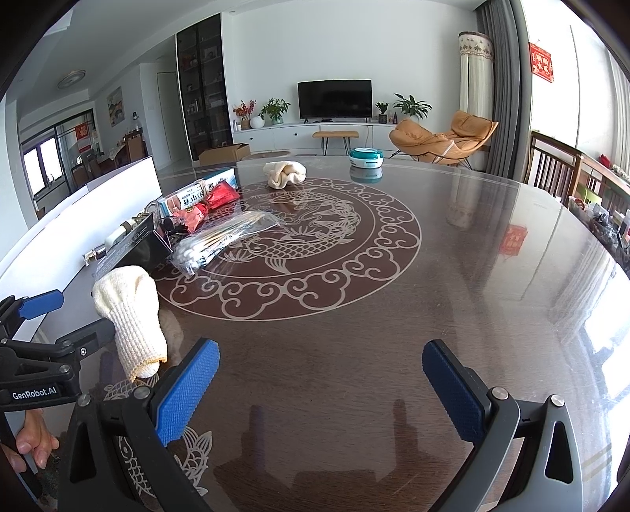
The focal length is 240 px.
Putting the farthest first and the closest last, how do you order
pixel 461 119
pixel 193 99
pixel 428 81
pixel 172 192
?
pixel 193 99 > pixel 428 81 > pixel 461 119 > pixel 172 192

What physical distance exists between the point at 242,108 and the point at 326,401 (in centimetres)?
348.2

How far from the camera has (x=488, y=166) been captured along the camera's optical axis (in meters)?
2.015

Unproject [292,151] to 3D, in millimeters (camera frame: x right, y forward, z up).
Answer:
(-332, 2724, 1463)

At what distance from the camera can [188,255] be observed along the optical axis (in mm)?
213

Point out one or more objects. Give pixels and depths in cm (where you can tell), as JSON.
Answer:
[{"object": "teal round tin", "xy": [366, 156], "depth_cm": 46.3}, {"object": "container wall", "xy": [79, 221]}, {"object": "glove", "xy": [130, 311], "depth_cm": 13.9}]

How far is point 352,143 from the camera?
250.2 centimetres

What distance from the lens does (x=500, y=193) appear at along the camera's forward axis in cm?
38.7

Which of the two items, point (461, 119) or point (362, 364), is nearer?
point (362, 364)

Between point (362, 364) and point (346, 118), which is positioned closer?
point (362, 364)

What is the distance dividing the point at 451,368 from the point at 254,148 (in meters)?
3.301

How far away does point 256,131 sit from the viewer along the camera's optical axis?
8.726 ft

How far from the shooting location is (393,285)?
20.2 centimetres

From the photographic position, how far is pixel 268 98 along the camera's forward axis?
2.508m

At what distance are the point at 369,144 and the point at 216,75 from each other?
2309 mm

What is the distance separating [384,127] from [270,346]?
9.272ft

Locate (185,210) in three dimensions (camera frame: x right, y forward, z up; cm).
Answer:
(-19.1, 30.1, 8.5)

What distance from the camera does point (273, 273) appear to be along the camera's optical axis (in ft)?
0.732
